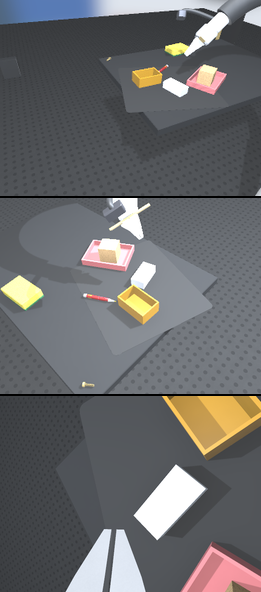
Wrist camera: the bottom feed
what is distance of the tray seen at <216, 419> to the camera
Answer in cm.
=> approx. 22.1 cm
If I drew a straight line from the block seen at <169, 502> to the point at <13, 478>, how long would it be? Answer in cm.
=> approx. 216.2 cm
Tell me the distance from the viewpoint to the point at <56, 555>. Answer in cm.
=> approx. 166.5 cm
